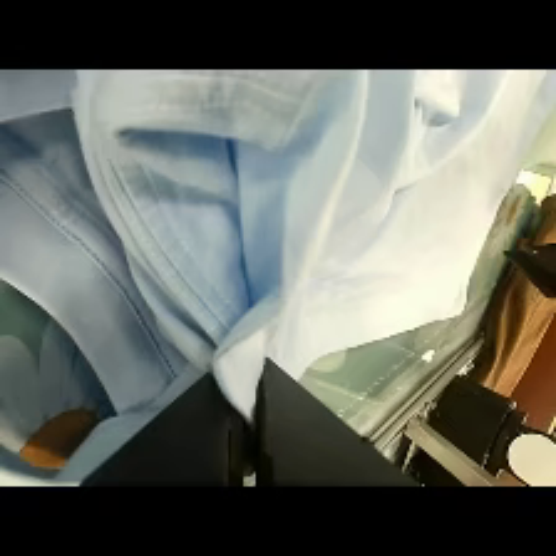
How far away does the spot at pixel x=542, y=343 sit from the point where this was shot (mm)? Around 911 mm.
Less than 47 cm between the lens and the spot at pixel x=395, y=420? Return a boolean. false
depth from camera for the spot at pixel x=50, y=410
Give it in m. It's about 0.204 m away.
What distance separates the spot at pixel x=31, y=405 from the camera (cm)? Approximately 19.7 cm.
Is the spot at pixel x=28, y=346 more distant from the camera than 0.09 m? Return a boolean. true
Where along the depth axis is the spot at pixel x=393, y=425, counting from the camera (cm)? About 60.0 cm.
